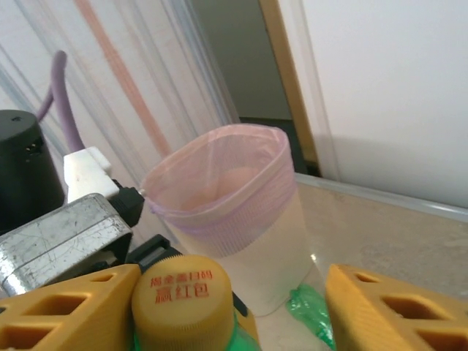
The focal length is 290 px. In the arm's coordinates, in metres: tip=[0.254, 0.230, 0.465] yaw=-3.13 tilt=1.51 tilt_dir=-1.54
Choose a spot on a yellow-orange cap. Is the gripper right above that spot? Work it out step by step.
Yellow-orange cap: pixel (183, 310)
Spot straight below the gripper: (234, 277)
Error right in the image ≈ -0.012 m
Error up in the image ≈ -0.014 m
Image right, in the arm's axes = (cos(yaw), sin(yaw)) = (cos(-3.13), sin(-3.13)) = (-1.000, -0.012)
Image up, in the arm's axes = (-sin(yaw), cos(yaw)) = (0.012, -1.000)
Move = error right · image right + error up · image up = -0.012 · (-1.000, -0.012) + (-0.014) · (0.012, -1.000) = (0.012, 0.014) m
Target = tip + move = (0.254, 0.230) + (0.012, 0.014) = (0.266, 0.244) m
Length of the move = √(0.012² + 0.014²) = 0.018 m
Lined up (within 0.02 m)? 0.018 < 0.02, so yes
